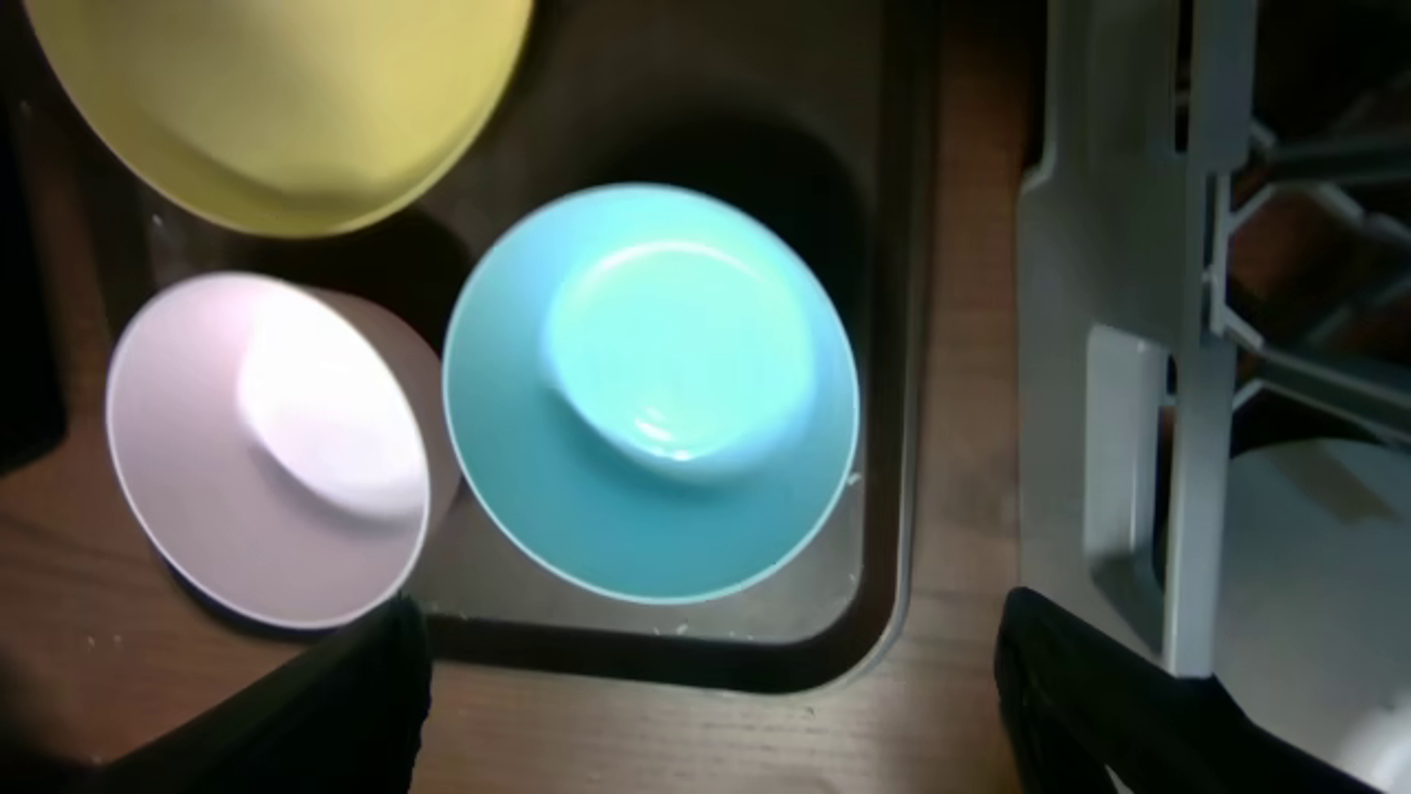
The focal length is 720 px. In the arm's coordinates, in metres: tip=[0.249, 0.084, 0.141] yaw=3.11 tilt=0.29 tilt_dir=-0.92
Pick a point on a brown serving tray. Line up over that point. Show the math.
Brown serving tray: pixel (752, 100)
Where the gripper would land: (782, 412)
Gap right in the picture ≈ -0.012 m
Gap up in the picture ≈ 0.097 m
Picture right, in the arm's axes = (cos(yaw), sin(yaw)) = (cos(3.11), sin(3.11)) = (-1.000, 0.032)
Picture up, in the arm's axes = (-sin(yaw), cos(yaw)) = (-0.032, -1.000)
Move = gap right × picture right + gap up × picture up = -0.012 × (-1.000, 0.032) + 0.097 × (-0.032, -1.000) = (0.009, -0.097) m
Goal = tip + move = (0.249, 0.084) + (0.009, -0.097) = (0.258, -0.013) m
Length of the move = √(0.009² + (-0.097)²) = 0.097 m
Lined up already (within 0.02 m)? 0.097 ≥ 0.02, so no
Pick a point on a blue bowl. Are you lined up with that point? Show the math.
Blue bowl: pixel (658, 539)
Where the gripper would land: (782, 412)
Gap right in the picture ≈ -0.037 m
Gap up in the picture ≈ -0.040 m
Picture right, in the arm's axes = (cos(yaw), sin(yaw)) = (cos(3.11), sin(3.11)) = (-1.000, 0.032)
Picture up, in the arm's axes = (-sin(yaw), cos(yaw)) = (-0.032, -1.000)
Move = gap right × picture right + gap up × picture up = -0.037 × (-1.000, 0.032) + (-0.040) × (-0.032, -1.000) = (0.038, 0.039) m
Goal = tip + move = (0.249, 0.084) + (0.038, 0.039) = (0.287, 0.123) m
Length of the move = √(0.038² + 0.039²) = 0.054 m
Lined up (within 0.02 m)? 0.054 ≥ 0.02, so no
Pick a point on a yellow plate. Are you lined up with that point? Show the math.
Yellow plate: pixel (292, 111)
Where the gripper would land: (782, 412)
Gap right in the picture ≈ -0.172 m
Gap up in the picture ≈ 0.098 m
Picture right, in the arm's axes = (cos(yaw), sin(yaw)) = (cos(3.11), sin(3.11)) = (-1.000, 0.032)
Picture up, in the arm's axes = (-sin(yaw), cos(yaw)) = (-0.032, -1.000)
Move = gap right × picture right + gap up × picture up = -0.172 × (-1.000, 0.032) + 0.098 × (-0.032, -1.000) = (0.169, -0.104) m
Goal = tip + move = (0.249, 0.084) + (0.169, -0.104) = (0.418, -0.020) m
Length of the move = √(0.169² + (-0.104)²) = 0.198 m
Lined up (within 0.02 m)? 0.198 ≥ 0.02, so no
